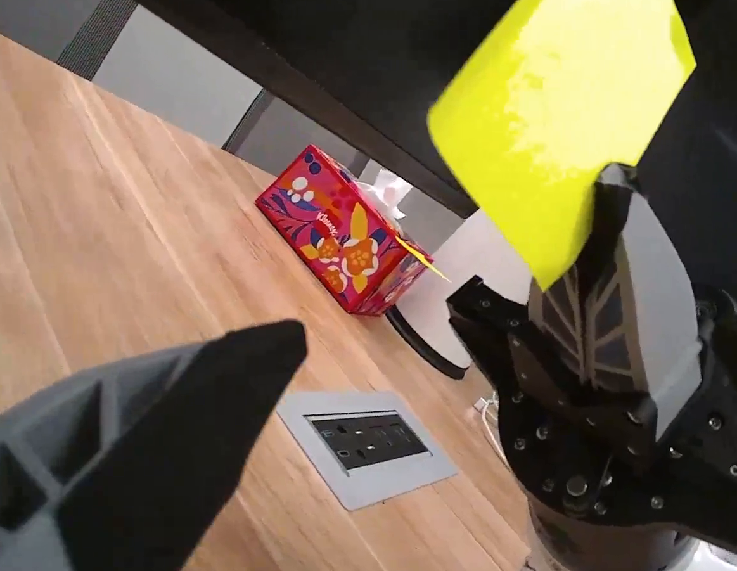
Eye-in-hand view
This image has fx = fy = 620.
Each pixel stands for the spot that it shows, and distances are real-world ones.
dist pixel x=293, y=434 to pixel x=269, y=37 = 369 millimeters
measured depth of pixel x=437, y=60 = 280 millimeters
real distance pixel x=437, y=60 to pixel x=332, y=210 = 614 millimeters
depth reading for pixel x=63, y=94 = 692 millimeters
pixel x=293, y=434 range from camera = 526 millimeters
